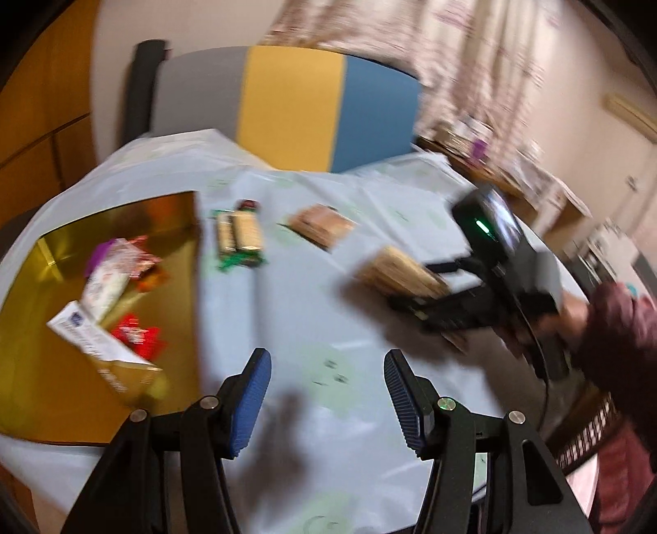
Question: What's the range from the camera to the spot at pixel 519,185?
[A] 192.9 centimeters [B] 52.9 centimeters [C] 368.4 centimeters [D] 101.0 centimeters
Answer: D

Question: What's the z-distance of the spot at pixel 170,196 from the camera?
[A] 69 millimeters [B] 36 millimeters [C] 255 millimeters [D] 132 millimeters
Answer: C

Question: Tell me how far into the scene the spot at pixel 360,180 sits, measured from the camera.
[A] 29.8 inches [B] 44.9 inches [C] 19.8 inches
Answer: C

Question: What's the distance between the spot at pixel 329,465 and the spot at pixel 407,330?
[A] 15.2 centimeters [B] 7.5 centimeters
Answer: A

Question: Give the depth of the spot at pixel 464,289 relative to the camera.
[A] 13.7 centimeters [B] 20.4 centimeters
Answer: B

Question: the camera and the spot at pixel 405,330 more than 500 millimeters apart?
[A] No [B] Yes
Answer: A

